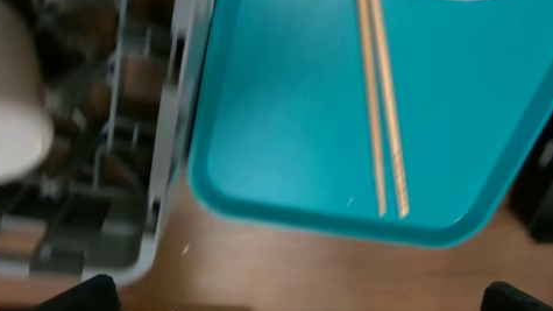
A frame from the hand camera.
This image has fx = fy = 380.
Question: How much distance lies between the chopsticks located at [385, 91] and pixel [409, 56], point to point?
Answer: 1.3 in

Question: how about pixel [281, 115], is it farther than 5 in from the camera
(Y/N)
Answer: Y

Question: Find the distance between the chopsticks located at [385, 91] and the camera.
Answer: 12.3 in

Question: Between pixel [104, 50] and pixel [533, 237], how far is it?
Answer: 16.7 in

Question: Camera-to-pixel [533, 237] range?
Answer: 14.4 in

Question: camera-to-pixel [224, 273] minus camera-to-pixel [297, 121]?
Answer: 2.7 in

